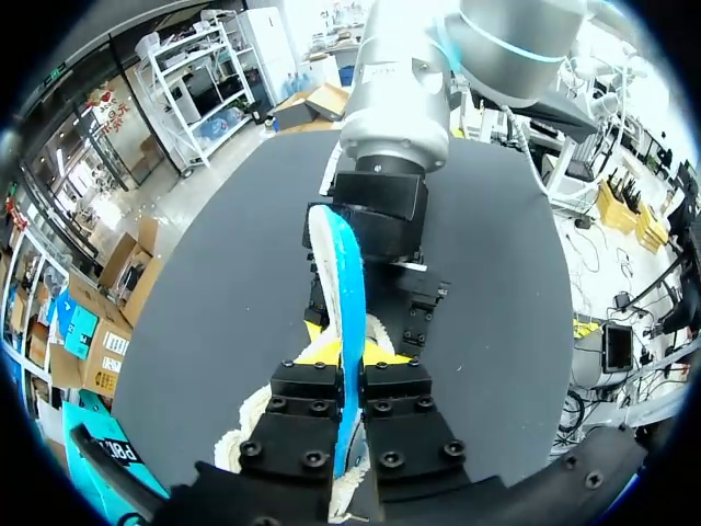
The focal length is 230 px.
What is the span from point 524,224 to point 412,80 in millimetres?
263

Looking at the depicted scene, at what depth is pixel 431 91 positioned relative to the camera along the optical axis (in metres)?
0.142

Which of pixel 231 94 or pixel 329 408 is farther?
pixel 231 94

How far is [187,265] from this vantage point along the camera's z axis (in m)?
0.347

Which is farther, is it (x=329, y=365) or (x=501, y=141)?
(x=501, y=141)

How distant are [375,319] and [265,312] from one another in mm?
145

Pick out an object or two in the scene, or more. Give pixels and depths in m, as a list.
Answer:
- blue insole (349,284): 0.092 m

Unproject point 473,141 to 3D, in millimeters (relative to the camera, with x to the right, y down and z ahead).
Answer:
(258, -246, 401)

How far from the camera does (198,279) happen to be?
0.322 meters

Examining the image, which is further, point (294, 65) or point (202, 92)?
point (294, 65)

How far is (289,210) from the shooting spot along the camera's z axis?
36.4 cm

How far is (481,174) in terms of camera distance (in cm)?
34.1

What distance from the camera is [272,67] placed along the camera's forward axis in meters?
2.597

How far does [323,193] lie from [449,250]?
0.169 metres

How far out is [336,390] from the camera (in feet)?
0.243

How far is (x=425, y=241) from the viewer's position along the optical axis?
0.940ft

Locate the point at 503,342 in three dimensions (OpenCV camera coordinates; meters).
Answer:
(0.162, 0.092, 0.199)

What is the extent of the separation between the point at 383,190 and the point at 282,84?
4.170 metres
